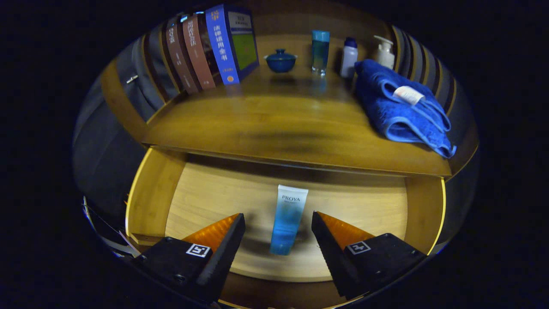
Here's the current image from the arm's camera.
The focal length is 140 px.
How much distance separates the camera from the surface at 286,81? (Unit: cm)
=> roughly 22.4 cm
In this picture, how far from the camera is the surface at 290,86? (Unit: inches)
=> roughly 8.2 in
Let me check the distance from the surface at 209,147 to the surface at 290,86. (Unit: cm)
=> roughly 17.3 cm
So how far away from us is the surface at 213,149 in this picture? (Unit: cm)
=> roughly 13.6 cm
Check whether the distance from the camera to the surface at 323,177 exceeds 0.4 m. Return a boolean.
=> false
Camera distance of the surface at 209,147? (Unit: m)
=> roughly 0.138 m
